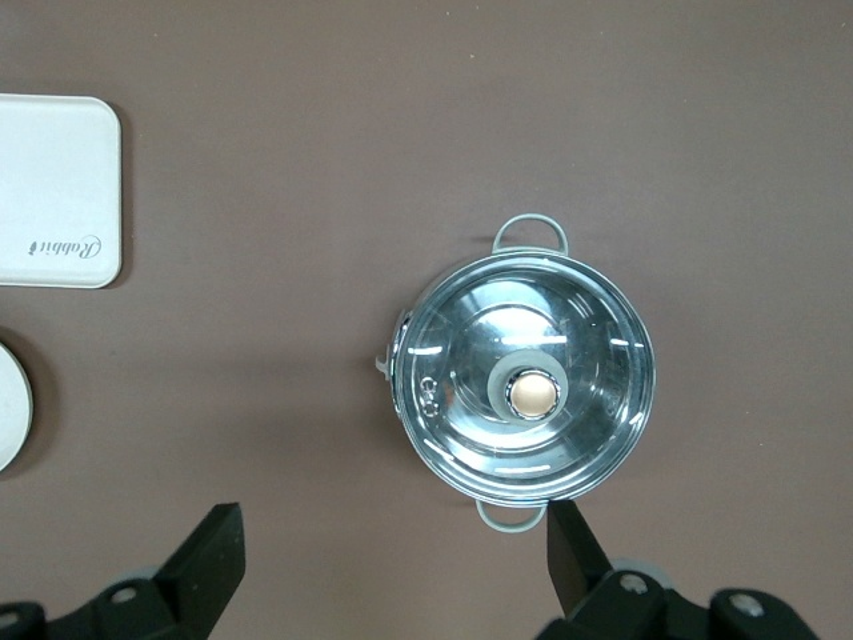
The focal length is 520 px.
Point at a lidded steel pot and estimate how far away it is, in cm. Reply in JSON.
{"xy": [521, 379], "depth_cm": 43.0}
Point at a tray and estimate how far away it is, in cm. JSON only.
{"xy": [56, 191], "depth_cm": 60.2}
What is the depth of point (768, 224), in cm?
58.8
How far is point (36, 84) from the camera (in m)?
0.597
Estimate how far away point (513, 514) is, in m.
0.620
